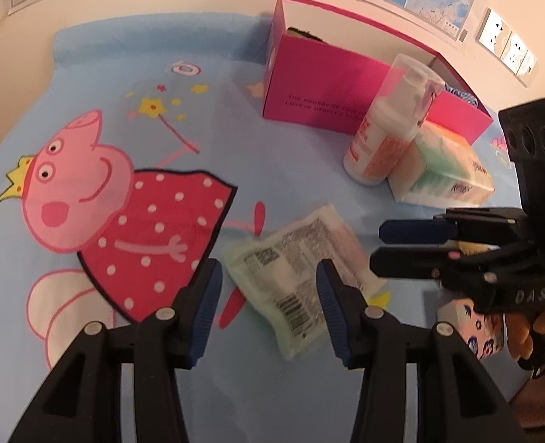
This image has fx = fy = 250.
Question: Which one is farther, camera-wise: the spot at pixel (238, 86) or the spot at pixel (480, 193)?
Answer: the spot at pixel (238, 86)

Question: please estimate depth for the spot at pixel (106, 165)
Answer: 16.6 centimetres

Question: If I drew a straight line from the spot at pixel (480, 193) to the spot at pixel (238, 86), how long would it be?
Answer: 29.7 centimetres

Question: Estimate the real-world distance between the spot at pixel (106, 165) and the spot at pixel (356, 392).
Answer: 24.2 centimetres

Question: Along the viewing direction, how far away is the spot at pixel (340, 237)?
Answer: 17.0 centimetres

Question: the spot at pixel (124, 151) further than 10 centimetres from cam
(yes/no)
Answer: yes

